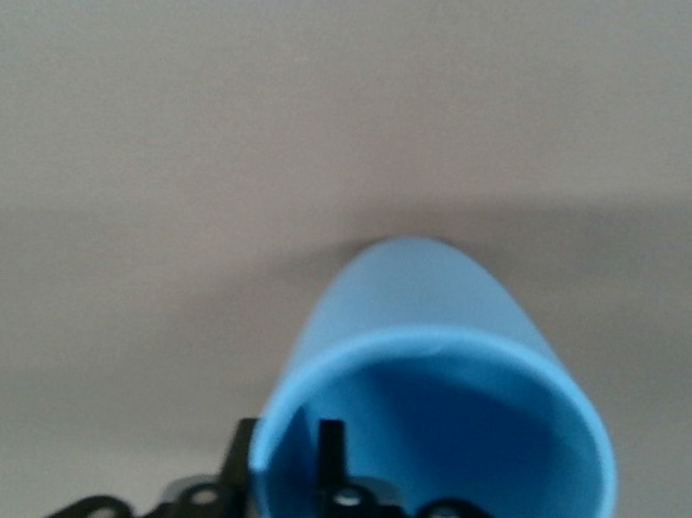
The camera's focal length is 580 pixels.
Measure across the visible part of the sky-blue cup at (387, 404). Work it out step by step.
Real span ≈ 7.6 cm
Edges: (266, 408), (587, 400)
Span in pixels = √((587 − 266)² + (408 − 400)²) = 321 px
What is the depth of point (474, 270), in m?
0.194
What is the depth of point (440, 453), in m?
0.191
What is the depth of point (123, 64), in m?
0.200
